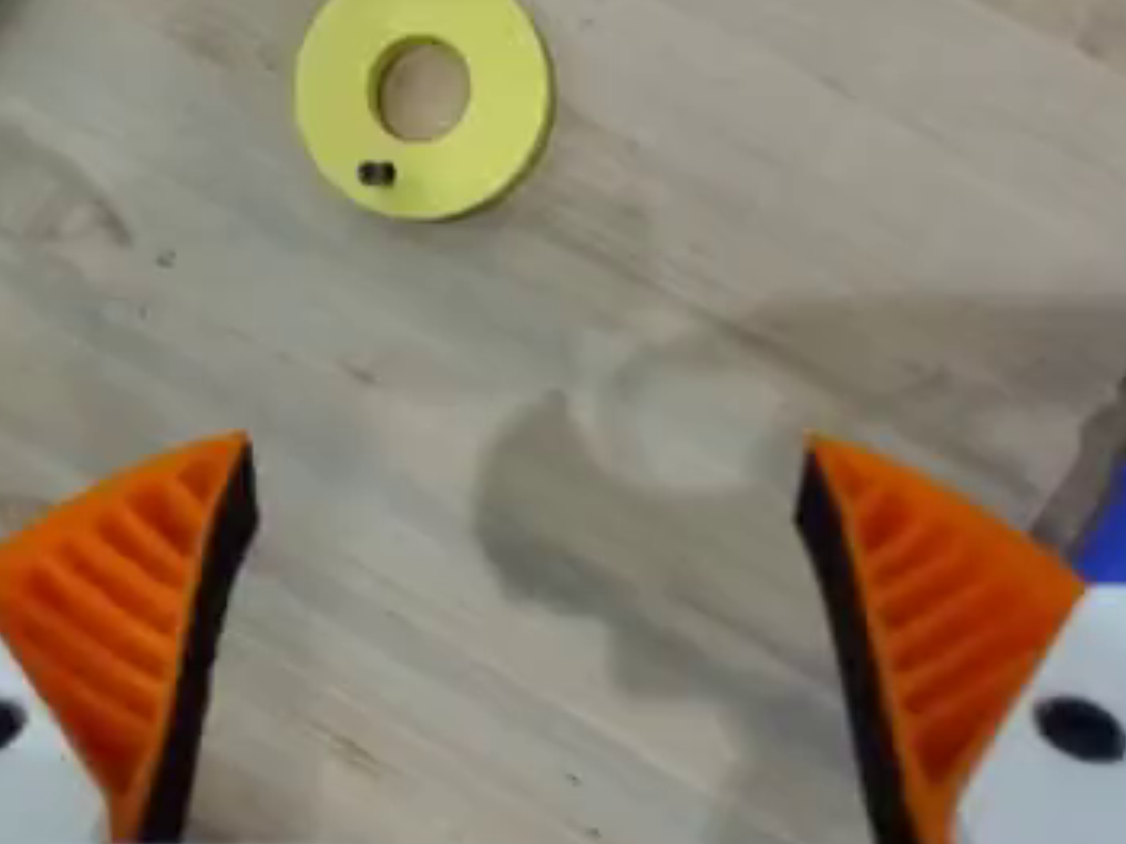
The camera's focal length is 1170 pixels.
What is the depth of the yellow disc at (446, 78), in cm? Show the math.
Real size ≈ 8.8 cm
Endpoints: (308, 148), (537, 33)
Apparent size = √((537 - 308)² + (148 - 33)²) = 256 px
Distance = focal length × real size / apparent size = 1170 × 8.8 / 256 = 40.2 cm
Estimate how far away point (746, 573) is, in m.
0.41
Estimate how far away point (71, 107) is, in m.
0.43
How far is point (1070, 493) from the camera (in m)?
0.39
